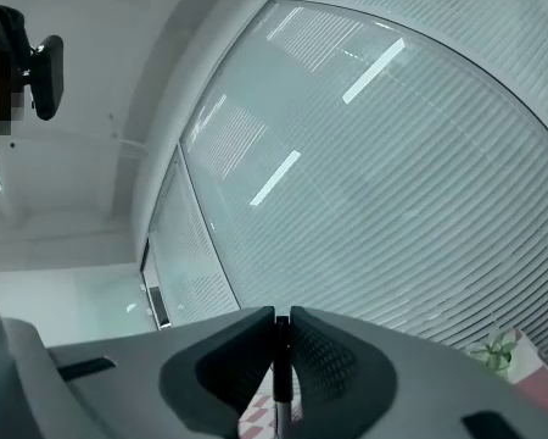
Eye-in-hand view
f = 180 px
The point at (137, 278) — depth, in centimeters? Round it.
216 cm.
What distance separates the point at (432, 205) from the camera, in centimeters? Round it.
32 cm.
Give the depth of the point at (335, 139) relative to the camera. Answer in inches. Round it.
18 in.
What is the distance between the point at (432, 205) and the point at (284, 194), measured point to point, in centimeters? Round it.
41 cm.
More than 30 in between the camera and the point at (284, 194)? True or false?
False.
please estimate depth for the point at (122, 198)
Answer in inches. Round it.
95 in.
